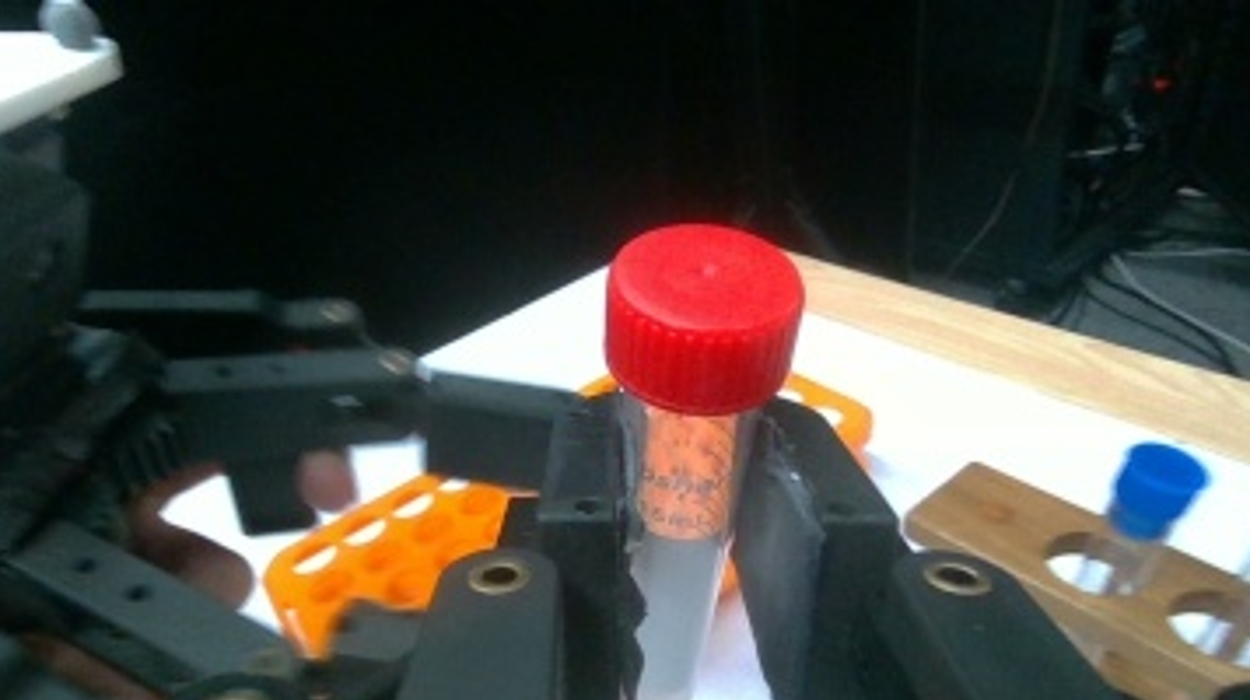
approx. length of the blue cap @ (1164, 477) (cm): 2.2
